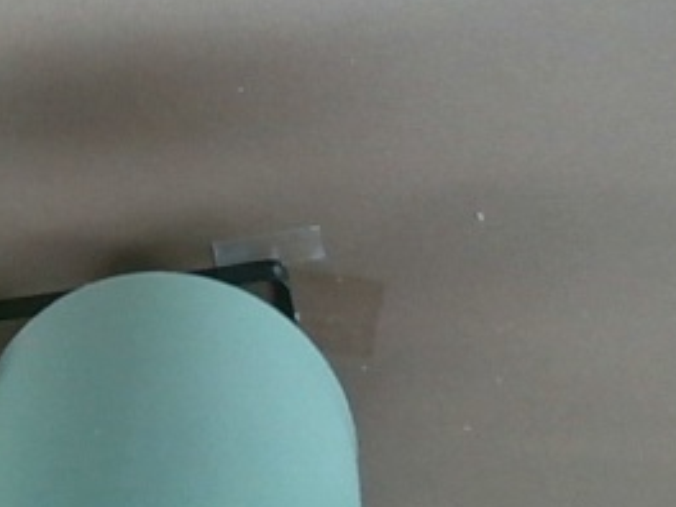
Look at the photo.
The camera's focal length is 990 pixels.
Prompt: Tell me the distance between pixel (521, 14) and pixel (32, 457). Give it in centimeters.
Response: About 17.9 centimeters, straight-line.

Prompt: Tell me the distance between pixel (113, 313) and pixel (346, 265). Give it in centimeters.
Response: About 11.4 centimeters, straight-line.

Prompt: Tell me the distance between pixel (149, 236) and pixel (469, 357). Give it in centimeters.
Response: About 9.8 centimeters, straight-line.

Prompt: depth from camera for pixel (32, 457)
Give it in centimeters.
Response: I'd say 13.9 centimeters.

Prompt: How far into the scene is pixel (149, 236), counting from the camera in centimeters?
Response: It's 27.0 centimeters away.

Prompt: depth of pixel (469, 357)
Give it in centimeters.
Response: 29.1 centimeters or so.

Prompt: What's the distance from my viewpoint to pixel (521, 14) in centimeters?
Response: 26.3 centimeters from the camera.

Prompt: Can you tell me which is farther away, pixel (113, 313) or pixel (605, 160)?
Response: Pixel (605, 160), it's more distant.

